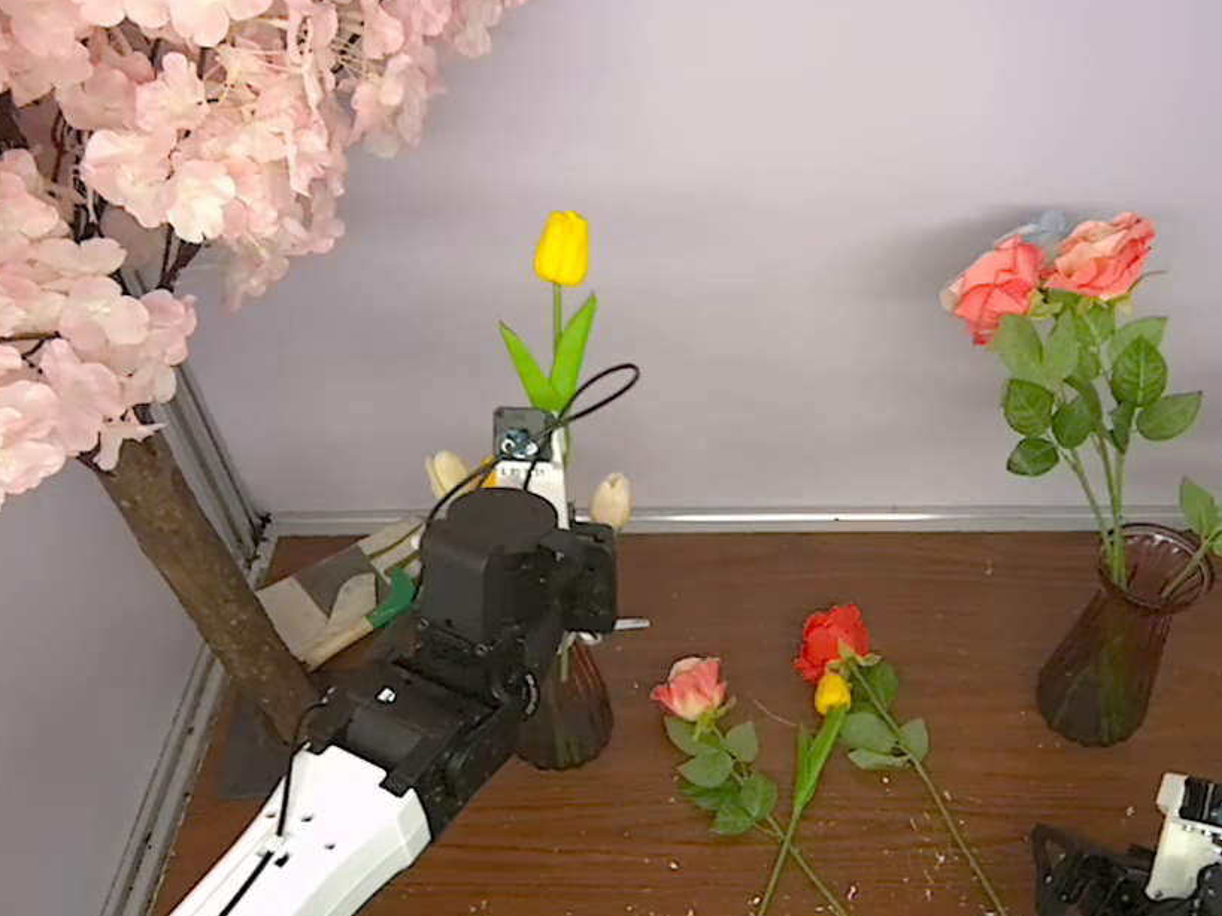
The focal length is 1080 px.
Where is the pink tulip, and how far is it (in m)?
(785, 840), 0.969 m
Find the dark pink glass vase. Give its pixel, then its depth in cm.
(1097, 684), 101.7 cm
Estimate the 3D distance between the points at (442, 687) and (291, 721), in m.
0.508
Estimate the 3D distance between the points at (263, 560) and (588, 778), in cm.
49.6
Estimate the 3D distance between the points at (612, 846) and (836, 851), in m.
0.203
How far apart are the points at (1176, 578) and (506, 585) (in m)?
0.632
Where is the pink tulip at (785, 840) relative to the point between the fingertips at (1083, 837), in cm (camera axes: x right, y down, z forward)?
-23.1, 2.4, 10.3
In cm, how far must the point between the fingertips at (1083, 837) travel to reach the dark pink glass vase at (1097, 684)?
20.1
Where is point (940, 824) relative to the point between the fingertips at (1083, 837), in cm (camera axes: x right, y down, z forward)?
-8.8, 1.2, 11.7
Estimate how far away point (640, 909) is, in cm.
93.9
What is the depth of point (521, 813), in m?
0.995
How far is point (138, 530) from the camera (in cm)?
81.8
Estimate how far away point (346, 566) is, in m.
1.201
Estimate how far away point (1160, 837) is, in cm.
76.7
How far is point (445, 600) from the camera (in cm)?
54.2
